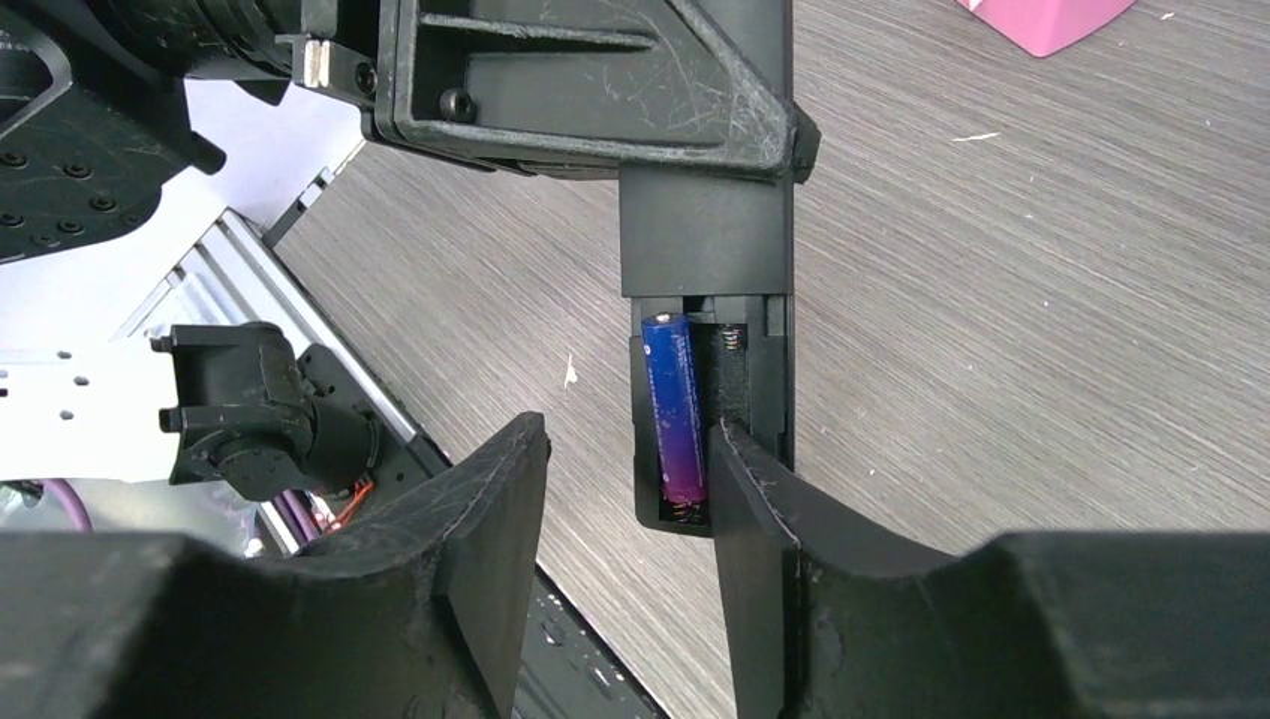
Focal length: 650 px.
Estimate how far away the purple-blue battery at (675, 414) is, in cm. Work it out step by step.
Physical size: about 4.3 cm
Edge pixels: (663, 313), (687, 503)
Apparent size = sqrt((687 - 663)^2 + (503 - 313)^2) = 192 px
Depth = focal length * physical size / apparent size = 650 * 4.3 / 192 = 14.6 cm
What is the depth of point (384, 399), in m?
0.48
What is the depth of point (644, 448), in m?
0.15
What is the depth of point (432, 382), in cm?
47.1
